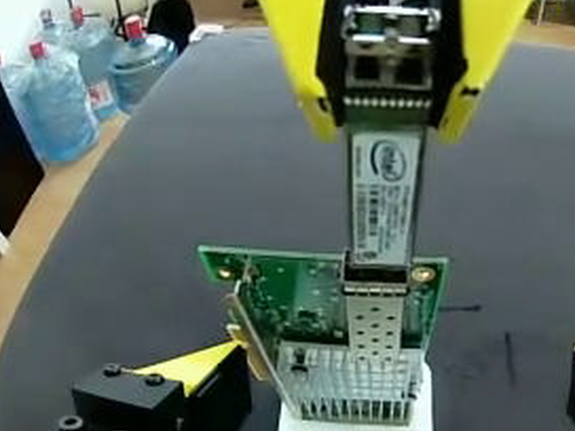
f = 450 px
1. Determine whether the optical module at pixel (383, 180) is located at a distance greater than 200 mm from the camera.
nope
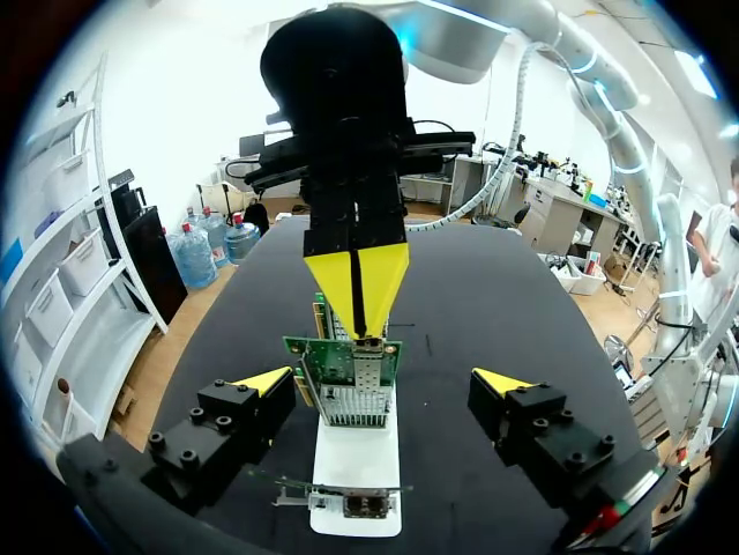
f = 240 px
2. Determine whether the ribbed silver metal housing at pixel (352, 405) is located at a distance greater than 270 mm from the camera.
nope
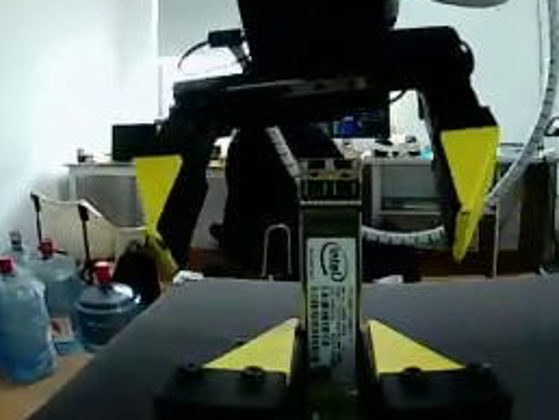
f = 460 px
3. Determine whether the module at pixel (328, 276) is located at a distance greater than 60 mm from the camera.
yep
